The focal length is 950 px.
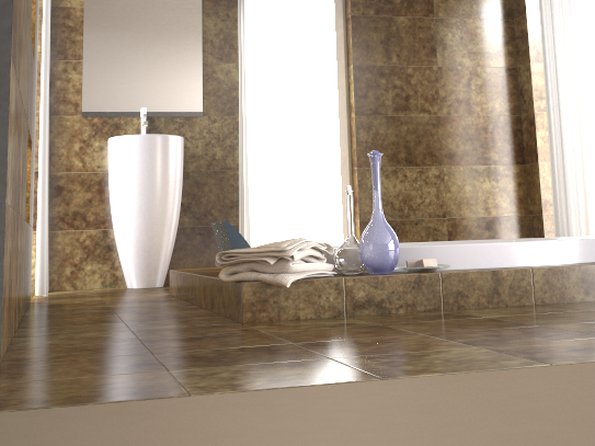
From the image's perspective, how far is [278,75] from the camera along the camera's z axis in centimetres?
637

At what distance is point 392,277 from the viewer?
10.4ft

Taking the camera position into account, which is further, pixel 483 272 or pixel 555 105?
pixel 555 105

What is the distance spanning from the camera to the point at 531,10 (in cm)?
664

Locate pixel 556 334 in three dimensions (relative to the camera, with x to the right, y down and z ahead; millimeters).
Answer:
(618, 261, 2327)

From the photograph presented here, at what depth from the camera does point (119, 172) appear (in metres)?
5.76

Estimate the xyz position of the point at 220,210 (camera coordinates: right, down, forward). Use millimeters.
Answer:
(-495, -87, 6273)

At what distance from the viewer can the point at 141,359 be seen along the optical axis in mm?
2197

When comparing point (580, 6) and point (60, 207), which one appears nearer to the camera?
point (60, 207)

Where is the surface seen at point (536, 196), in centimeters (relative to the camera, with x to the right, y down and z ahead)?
(168, -18, 667)

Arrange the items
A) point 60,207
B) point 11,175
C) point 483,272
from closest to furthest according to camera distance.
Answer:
point 11,175 < point 483,272 < point 60,207

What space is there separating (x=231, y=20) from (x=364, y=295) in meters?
3.61

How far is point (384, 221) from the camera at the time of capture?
3.22 meters

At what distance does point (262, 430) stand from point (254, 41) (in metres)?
5.19

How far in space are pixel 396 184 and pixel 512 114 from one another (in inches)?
41.0

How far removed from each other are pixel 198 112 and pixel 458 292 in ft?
11.1

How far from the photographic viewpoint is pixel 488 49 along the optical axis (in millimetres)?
6763

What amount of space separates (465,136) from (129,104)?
2.35 m

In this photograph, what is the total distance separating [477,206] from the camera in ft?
22.0

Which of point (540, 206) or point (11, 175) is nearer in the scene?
point (11, 175)

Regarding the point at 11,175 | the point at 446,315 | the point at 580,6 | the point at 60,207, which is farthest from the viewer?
the point at 580,6

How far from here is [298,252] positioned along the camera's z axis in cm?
306

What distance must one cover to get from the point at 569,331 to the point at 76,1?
15.0 feet
